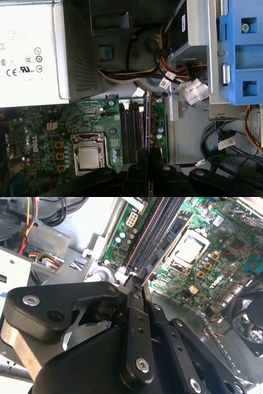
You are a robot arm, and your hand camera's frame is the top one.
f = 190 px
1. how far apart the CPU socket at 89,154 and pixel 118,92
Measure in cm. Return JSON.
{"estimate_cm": 10.5}
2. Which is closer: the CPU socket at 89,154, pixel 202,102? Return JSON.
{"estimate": "pixel 202,102"}
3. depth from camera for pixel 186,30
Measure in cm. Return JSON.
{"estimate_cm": 14.6}
